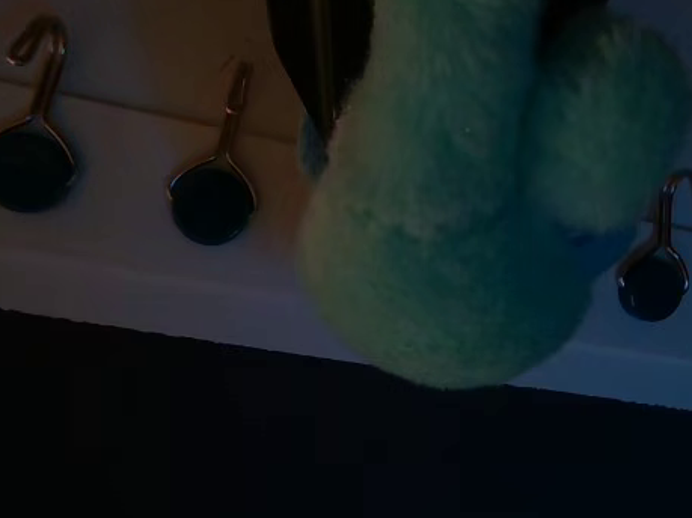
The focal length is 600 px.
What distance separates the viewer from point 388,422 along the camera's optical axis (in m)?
0.19

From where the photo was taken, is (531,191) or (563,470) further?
(563,470)

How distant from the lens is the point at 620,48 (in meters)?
0.06

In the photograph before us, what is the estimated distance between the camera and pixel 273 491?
0.18 m

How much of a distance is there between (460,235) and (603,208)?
16 millimetres

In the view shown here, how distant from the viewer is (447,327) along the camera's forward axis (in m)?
0.07

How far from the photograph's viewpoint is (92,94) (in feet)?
0.49

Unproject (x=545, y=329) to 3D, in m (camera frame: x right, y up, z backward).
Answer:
(0.025, -0.009, -0.073)

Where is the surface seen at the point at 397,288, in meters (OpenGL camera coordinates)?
(0.006, -0.003, -0.068)

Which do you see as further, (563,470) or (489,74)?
(563,470)

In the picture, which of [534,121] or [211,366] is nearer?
[534,121]

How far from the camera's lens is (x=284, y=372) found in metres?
0.18

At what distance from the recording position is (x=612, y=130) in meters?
0.06

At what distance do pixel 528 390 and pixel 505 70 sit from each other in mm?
154

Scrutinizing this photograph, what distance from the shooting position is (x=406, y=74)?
60 millimetres

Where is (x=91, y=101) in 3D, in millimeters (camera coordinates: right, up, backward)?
(-63, 39, -149)

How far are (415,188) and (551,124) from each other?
16mm

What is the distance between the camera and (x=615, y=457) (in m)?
0.20

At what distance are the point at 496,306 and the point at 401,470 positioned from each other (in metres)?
0.14

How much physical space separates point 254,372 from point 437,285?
12.1 cm
